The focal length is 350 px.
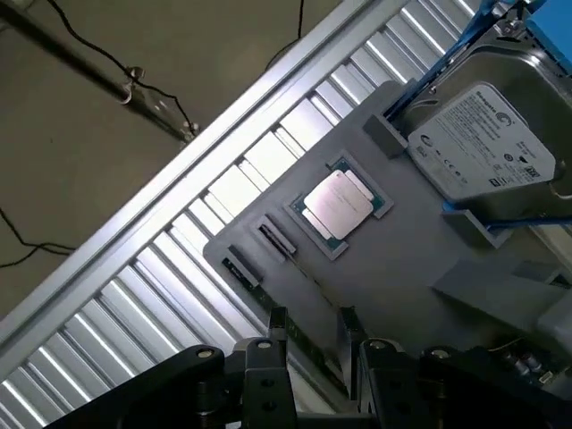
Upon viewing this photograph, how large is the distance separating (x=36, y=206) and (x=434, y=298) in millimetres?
1240

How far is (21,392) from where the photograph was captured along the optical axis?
0.940 feet

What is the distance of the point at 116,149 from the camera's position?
43.61 inches

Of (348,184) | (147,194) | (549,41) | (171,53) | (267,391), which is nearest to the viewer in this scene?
(267,391)

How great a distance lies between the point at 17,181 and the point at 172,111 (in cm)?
54.9

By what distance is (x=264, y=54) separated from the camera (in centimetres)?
109.1

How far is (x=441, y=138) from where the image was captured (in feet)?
0.71

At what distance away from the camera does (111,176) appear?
1105 mm

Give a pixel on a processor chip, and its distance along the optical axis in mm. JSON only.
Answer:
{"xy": [340, 204], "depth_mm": 263}

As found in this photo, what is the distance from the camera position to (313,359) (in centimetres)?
27.6

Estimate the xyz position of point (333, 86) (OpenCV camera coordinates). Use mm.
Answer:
(40, -108, 287)

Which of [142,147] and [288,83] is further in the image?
[142,147]

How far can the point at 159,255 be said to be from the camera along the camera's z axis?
0.29 metres

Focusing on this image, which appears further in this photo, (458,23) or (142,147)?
(142,147)

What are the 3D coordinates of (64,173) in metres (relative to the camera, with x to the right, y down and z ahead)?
(-0.701, -0.142, 1.108)

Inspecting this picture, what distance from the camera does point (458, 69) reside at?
0.17 meters

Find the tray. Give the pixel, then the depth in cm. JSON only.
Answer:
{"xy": [403, 267], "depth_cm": 27.6}

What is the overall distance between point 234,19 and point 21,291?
3.599 ft

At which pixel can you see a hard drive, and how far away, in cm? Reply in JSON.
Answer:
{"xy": [483, 143], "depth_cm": 18.8}

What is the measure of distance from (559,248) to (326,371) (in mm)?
215
